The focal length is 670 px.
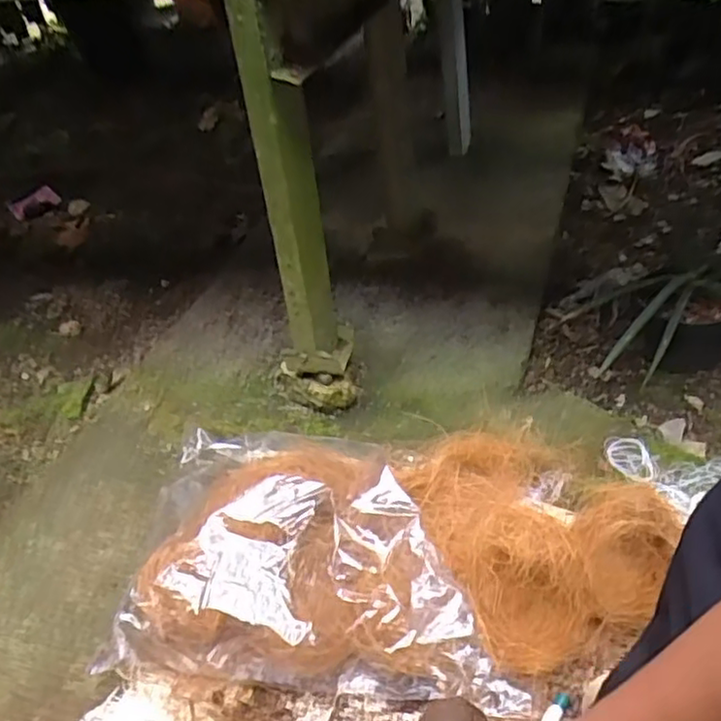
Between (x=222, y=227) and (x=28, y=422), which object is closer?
(x=28, y=422)

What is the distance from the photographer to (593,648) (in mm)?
634

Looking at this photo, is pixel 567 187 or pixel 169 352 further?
pixel 567 187

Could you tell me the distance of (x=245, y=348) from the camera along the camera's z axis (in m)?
1.14

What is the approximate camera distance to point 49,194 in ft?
5.63

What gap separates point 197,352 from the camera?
3.736 ft

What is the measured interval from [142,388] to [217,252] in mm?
418

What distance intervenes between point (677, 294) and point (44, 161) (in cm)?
167.6

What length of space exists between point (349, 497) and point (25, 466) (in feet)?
1.95

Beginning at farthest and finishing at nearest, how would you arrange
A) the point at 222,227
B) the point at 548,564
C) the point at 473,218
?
the point at 222,227
the point at 473,218
the point at 548,564

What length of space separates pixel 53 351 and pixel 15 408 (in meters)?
0.14

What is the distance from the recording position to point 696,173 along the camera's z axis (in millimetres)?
1527

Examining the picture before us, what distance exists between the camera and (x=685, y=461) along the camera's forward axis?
818mm

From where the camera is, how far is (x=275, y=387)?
1050mm

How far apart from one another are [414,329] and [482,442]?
0.38 m

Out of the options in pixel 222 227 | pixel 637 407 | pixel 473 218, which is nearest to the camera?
pixel 637 407

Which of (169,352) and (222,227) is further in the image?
(222,227)

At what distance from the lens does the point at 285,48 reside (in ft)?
2.43

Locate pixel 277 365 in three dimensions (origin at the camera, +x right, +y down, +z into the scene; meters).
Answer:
(-0.124, 0.013, 1.079)

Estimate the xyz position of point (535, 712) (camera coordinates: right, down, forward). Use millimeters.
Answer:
(168, 340, 600)

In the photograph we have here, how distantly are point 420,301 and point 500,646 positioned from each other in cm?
73.7

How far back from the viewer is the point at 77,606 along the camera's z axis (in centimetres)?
80.0

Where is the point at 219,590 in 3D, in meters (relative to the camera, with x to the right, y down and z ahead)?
(-0.136, 0.228, 0.662)
